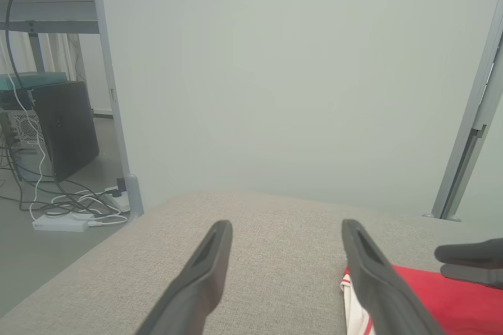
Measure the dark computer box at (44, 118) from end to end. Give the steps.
True size ≈ 40.7 cm
Edge pixels: (39, 86), (55, 178)
Size in the image = sqrt((55 - 39)^2 + (178 - 86)^2) = 93 px
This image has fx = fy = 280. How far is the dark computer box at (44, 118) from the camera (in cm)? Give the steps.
Depth = focal length * true size / size in the image = 280 * 40.7 / 93 = 122.5 cm
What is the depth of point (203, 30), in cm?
66.9
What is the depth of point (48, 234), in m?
1.05
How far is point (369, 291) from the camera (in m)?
0.08
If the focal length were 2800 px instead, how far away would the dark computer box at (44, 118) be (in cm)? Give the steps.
Depth = focal length * true size / size in the image = 2800 * 40.7 / 93 = 1225.4 cm
